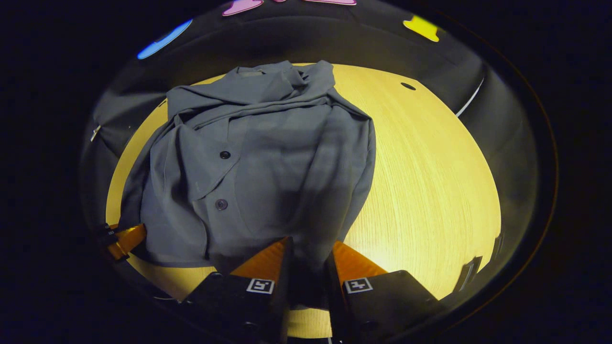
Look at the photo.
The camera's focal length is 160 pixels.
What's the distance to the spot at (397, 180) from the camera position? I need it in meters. Approximately 0.174 meters.
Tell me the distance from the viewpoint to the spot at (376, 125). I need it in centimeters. 22.5 centimeters.
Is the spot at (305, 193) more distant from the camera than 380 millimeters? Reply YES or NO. NO.
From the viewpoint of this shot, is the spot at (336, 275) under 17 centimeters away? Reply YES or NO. YES.
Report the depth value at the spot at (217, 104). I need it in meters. Around 0.243 meters.
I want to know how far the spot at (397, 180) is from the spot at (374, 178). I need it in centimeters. I get 3.5 centimeters.
